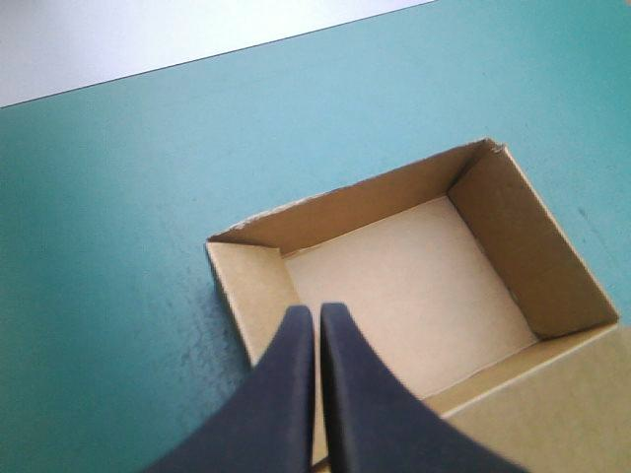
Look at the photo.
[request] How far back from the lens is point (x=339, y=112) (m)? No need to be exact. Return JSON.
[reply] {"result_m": 0.58}
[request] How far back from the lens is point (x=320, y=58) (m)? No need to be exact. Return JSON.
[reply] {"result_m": 0.61}
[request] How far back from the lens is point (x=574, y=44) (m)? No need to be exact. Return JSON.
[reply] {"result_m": 0.67}
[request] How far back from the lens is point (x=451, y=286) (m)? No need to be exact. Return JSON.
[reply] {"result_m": 0.49}
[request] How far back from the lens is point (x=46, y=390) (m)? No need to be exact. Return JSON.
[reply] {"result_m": 0.42}
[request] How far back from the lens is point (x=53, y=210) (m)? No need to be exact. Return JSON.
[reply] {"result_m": 0.49}
